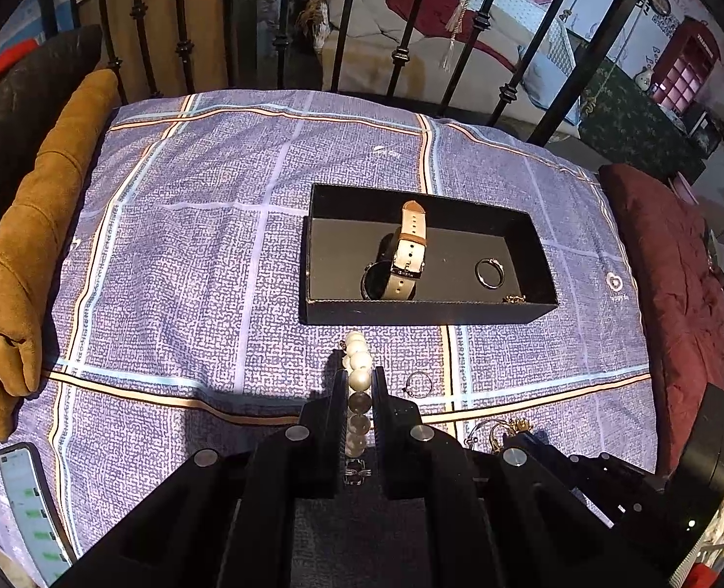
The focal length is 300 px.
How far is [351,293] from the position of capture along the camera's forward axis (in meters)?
0.223

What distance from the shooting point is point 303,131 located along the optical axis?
29.0cm

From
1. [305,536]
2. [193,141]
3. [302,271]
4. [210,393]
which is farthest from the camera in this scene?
[193,141]

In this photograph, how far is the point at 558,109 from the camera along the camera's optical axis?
441mm

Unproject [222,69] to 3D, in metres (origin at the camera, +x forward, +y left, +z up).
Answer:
(0.458, 0.300, 0.487)

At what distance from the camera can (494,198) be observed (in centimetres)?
30.3

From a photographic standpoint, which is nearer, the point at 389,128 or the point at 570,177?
the point at 389,128

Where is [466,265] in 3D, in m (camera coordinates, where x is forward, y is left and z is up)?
(0.256, -0.093, 0.026)

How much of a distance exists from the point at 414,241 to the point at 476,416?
13.5 cm

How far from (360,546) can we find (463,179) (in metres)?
0.350

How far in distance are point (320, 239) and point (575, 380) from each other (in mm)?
265

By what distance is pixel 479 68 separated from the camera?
0.852m

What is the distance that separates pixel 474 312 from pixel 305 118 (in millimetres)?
279

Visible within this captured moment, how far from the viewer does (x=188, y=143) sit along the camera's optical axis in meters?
0.256

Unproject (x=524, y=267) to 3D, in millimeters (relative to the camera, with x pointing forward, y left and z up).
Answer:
(252, -153, 25)

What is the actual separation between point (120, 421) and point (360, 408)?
0.167 m

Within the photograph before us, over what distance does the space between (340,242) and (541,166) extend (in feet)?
1.086

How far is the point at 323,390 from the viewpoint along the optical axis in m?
0.188

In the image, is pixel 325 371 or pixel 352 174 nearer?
pixel 325 371

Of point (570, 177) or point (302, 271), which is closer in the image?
point (302, 271)

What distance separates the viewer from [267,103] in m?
0.296

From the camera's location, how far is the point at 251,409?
17.0 centimetres

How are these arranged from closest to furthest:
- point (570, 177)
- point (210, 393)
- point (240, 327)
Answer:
point (210, 393) < point (240, 327) < point (570, 177)
